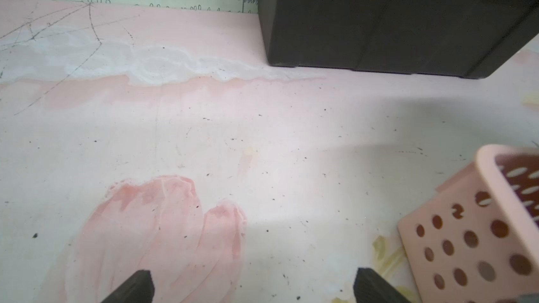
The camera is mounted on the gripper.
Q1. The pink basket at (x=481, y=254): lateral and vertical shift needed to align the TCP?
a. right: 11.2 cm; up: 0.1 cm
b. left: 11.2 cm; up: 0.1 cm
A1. a

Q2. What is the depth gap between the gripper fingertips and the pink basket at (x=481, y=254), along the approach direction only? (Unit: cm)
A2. 1.2 cm

